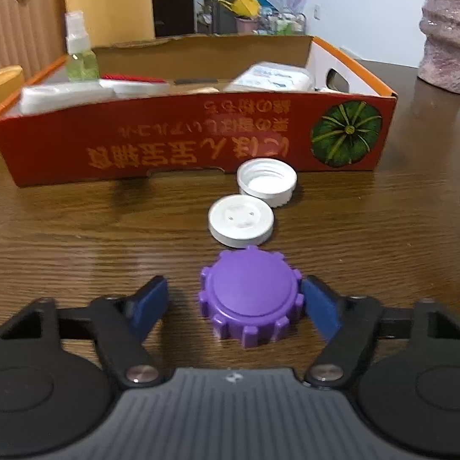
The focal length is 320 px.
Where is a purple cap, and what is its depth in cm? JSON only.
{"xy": [249, 295], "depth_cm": 14.4}
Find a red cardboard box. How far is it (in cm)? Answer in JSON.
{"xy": [313, 131], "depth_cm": 22.2}
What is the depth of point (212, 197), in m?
0.225
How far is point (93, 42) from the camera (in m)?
0.385
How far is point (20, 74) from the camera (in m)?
0.288
